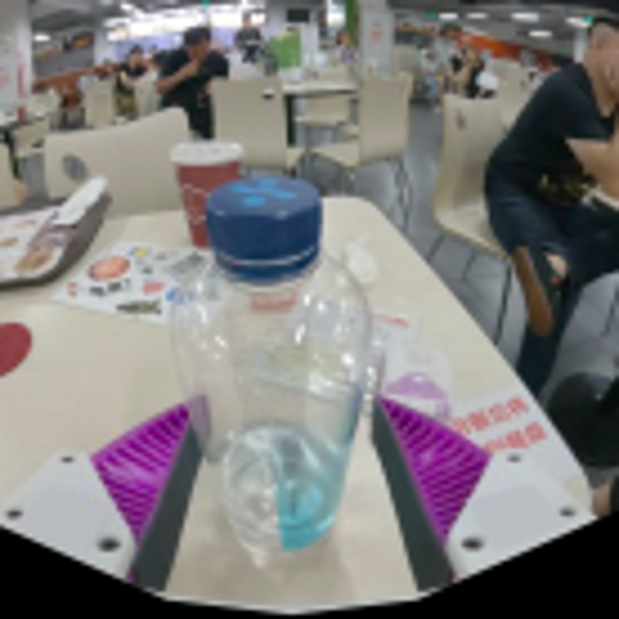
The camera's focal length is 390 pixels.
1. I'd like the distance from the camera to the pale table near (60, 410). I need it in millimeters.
272 millimeters.
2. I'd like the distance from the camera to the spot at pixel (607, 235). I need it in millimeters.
782 millimeters.
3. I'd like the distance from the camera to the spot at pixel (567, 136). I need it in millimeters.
796 millimeters.
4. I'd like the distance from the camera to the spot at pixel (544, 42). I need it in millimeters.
5653 millimeters.
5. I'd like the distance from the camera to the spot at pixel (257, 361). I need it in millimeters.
94 millimeters.
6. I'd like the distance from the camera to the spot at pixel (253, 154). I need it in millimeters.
1686 millimeters.
